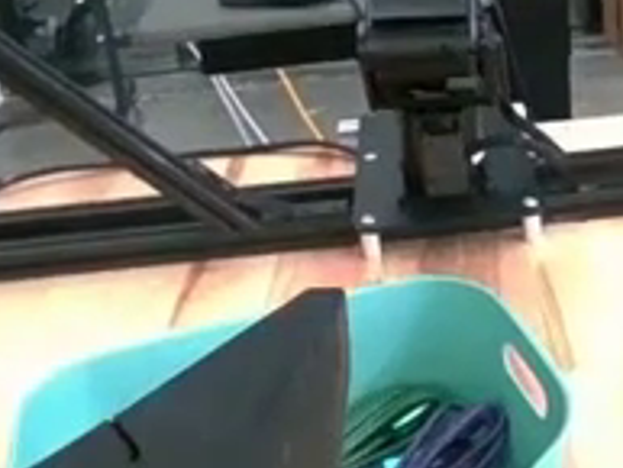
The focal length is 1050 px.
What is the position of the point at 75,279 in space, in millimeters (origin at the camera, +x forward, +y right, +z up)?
(703, -147, -27)

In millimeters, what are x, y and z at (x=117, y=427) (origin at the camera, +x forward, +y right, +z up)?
(76, -13, -13)

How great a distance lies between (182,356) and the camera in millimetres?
467

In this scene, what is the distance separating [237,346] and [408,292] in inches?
15.04

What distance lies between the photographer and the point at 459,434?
0.450m

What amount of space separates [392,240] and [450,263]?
0.154ft

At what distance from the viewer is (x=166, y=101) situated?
3270 millimetres

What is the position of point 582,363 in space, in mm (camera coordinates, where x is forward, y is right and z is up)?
(535, 142, -67)

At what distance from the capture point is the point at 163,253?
706 mm

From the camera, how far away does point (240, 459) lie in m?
0.073

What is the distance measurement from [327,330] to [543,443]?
1.107ft

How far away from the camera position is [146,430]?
2.93 inches

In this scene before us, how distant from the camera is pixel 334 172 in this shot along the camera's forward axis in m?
0.780

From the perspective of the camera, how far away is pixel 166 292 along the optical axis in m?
0.673

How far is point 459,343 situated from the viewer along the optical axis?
1.533 feet
